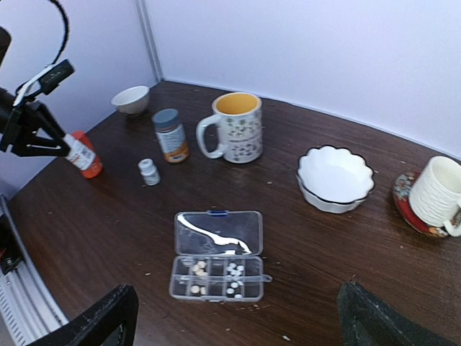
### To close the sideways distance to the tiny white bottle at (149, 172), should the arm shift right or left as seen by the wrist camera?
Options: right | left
left

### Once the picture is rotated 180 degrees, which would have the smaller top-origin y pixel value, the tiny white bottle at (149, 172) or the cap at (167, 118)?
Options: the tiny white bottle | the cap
the tiny white bottle

